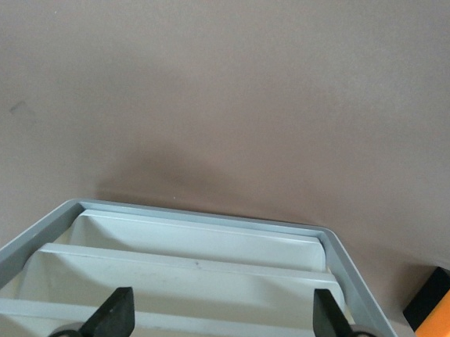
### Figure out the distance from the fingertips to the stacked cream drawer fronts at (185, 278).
Around 97 millimeters, I'd say.

